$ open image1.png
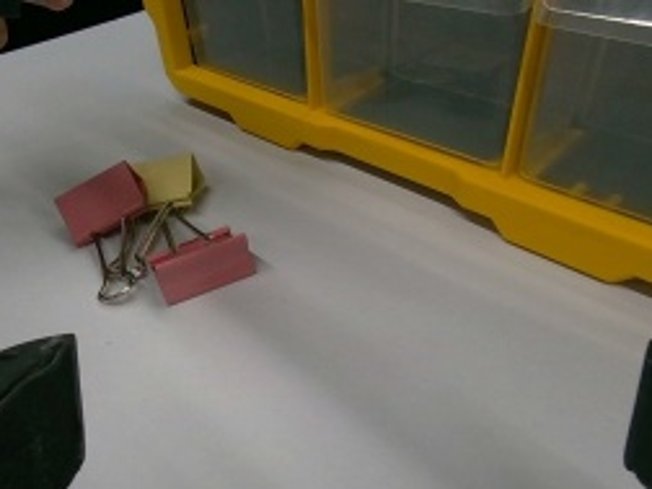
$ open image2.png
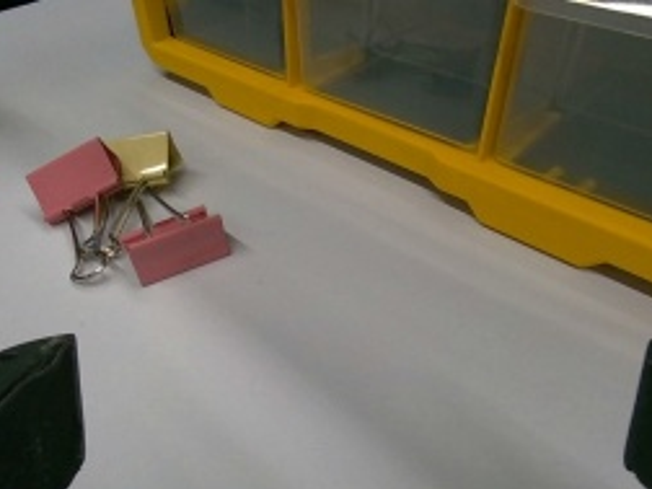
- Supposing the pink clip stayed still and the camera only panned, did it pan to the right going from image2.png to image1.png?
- no
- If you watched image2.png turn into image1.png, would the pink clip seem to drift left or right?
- right
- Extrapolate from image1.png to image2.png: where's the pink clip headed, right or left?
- left
